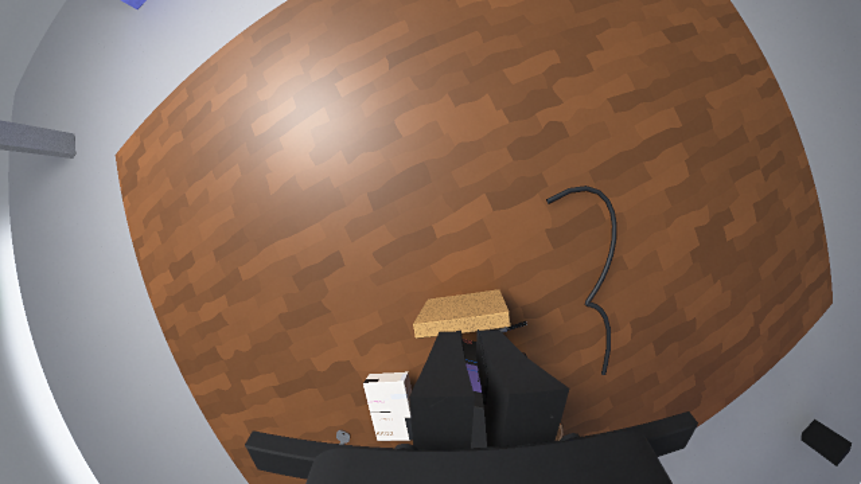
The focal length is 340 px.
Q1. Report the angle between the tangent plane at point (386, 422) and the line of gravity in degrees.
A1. 90 deg

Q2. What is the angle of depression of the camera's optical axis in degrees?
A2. 83 deg

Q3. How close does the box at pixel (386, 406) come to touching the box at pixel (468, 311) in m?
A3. 0.080 meters

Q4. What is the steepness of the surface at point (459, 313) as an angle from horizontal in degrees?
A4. 88 deg

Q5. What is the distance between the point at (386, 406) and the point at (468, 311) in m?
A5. 0.166 meters

